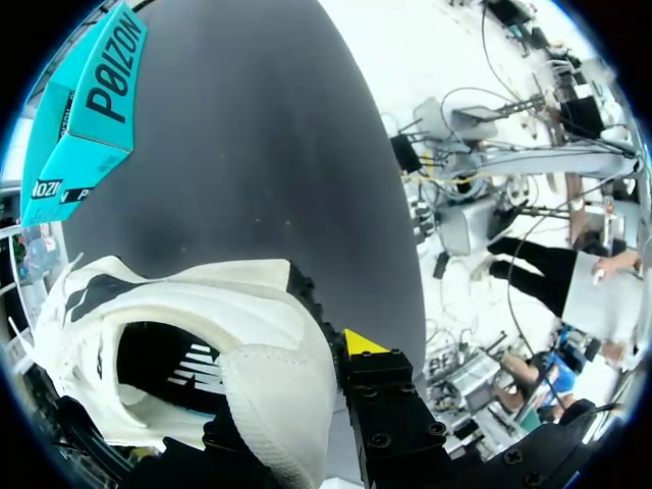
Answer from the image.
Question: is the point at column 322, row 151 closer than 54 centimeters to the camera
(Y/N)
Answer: Y.

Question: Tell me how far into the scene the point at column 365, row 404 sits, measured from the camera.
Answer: 6 centimeters.

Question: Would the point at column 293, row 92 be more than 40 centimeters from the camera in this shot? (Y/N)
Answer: N.

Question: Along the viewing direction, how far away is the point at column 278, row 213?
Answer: 27 centimeters.

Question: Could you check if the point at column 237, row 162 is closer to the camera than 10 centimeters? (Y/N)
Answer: N.

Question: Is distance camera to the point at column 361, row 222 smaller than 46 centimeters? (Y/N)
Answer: Y.

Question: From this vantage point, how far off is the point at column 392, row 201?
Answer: 30 centimeters.

